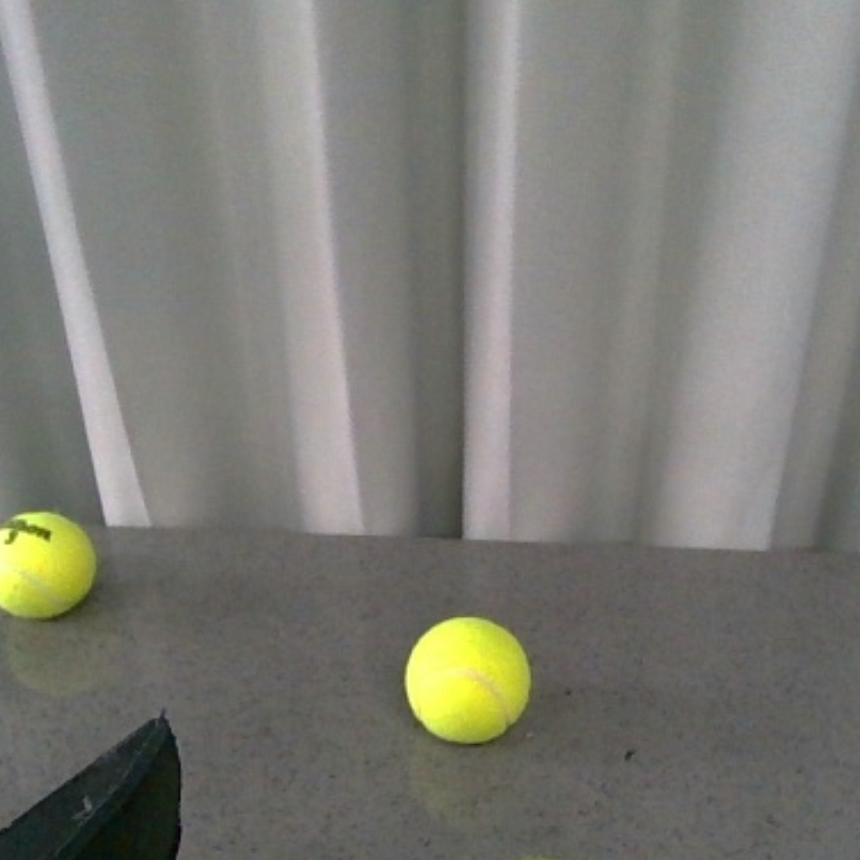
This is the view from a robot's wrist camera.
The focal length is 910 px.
Checking: how far is the curtain at (x=655, y=264) from my camera right now?
61.8 cm
Checking: how far is the tennis ball at (x=470, y=680) from my camera right now?
47.0 cm
Does a 4.9 cm opening suffice to grasp the tennis ball at (x=470, y=680) across its width? Reply YES or NO.
NO
how far away is the curtain at (x=655, y=264) from the tennis ball at (x=470, y=680)
32.6 cm
